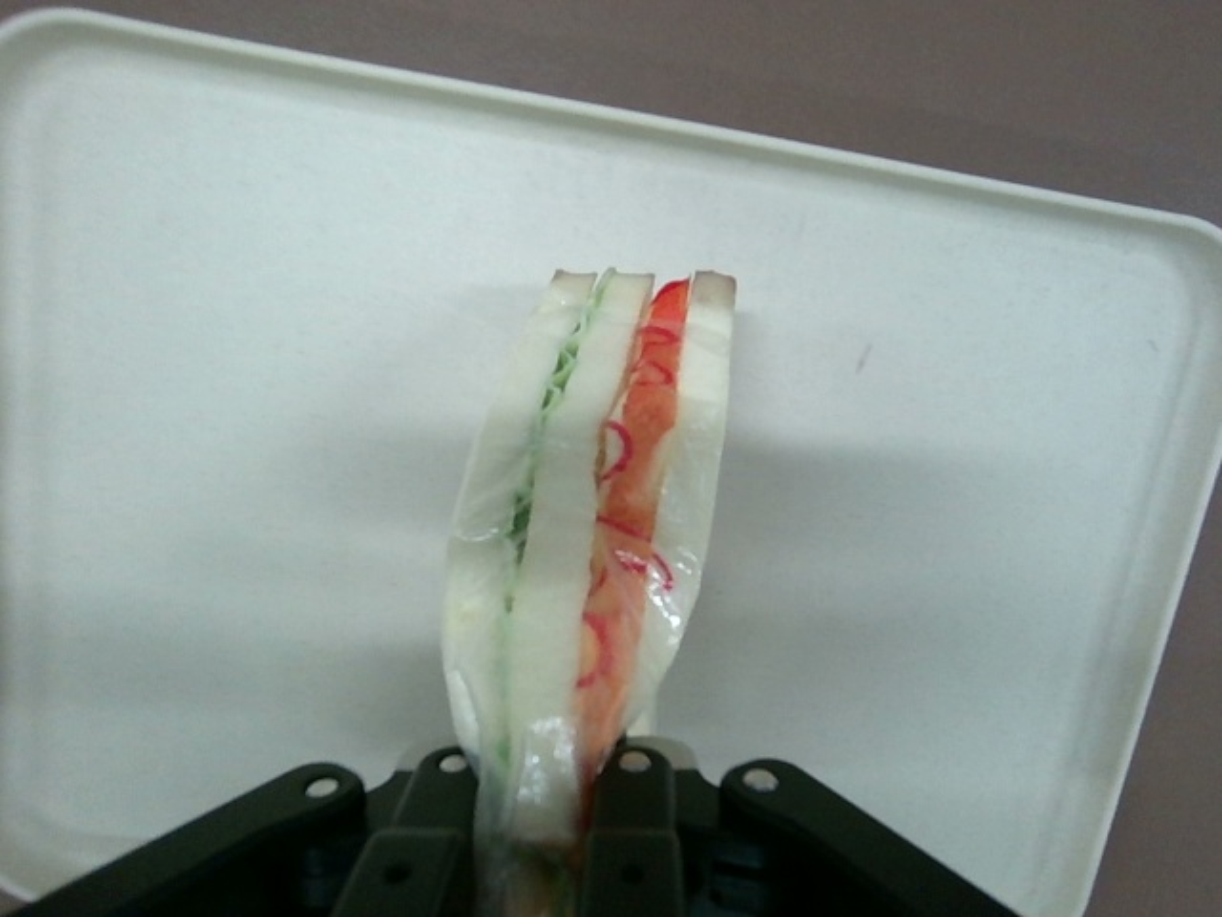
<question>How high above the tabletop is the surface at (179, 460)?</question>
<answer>0.000 m</answer>
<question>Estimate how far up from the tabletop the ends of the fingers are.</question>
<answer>0.075 m</answer>
